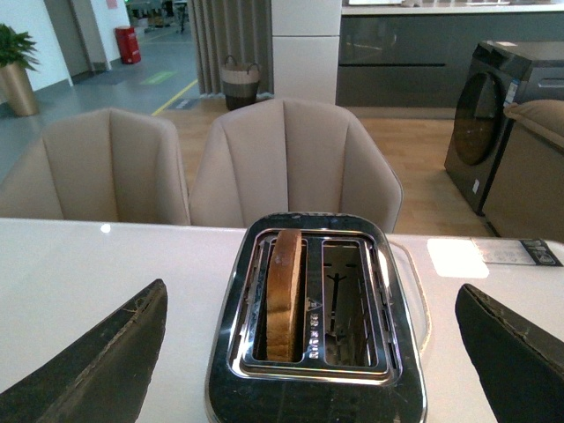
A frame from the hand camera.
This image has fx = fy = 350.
chrome toaster pixel: [316, 318]
pixel of the bread: [284, 292]
